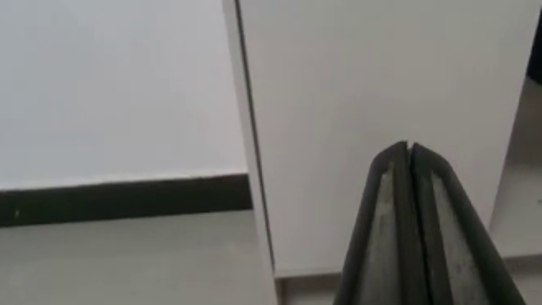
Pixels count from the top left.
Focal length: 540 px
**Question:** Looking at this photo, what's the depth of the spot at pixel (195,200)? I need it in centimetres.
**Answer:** Roughly 83.8 centimetres.

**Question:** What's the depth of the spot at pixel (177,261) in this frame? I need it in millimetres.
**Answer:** Roughly 787 millimetres.

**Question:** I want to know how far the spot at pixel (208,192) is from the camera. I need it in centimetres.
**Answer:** Roughly 83.0 centimetres.

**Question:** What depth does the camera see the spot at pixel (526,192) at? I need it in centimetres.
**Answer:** Roughly 65.2 centimetres.

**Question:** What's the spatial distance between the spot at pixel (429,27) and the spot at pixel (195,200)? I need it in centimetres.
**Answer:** Roughly 52.4 centimetres.

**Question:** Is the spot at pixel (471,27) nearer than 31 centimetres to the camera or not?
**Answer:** No.

